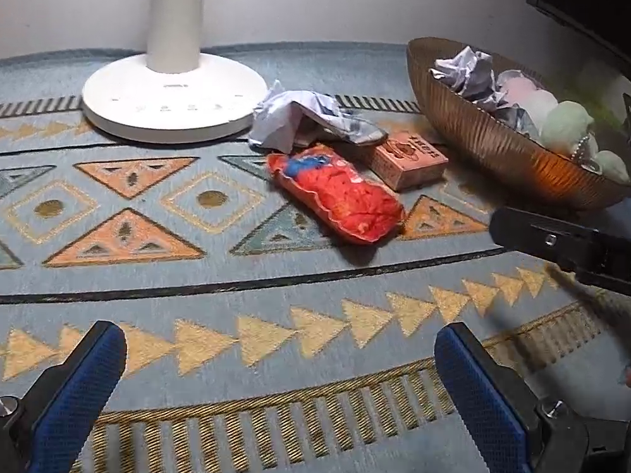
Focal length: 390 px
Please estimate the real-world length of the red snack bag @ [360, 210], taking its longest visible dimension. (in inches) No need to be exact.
3 inches.
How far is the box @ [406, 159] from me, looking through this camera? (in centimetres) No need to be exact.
26 centimetres.
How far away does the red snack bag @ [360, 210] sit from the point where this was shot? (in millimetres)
215 millimetres.
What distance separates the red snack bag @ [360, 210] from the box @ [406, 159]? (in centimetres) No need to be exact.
8 centimetres.
